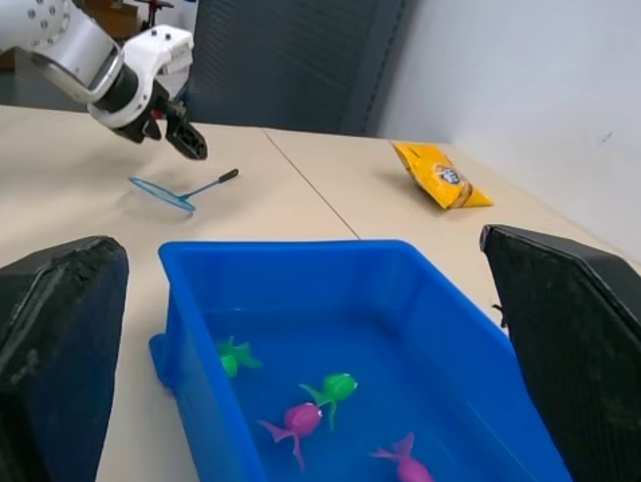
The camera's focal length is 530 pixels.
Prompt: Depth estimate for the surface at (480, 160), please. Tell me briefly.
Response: About 91.8 cm.

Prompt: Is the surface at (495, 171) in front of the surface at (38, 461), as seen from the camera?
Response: no

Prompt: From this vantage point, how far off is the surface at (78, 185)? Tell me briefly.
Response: Close to 49.4 cm.

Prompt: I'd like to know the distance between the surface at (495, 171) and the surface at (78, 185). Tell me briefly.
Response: Roughly 66.8 cm.

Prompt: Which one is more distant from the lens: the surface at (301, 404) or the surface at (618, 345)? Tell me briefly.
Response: The farther one is the surface at (301, 404).

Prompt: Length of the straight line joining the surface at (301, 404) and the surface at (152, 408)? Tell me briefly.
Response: Around 8.5 cm, point to point.

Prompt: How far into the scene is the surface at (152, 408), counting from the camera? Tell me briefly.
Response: Around 29.3 cm.

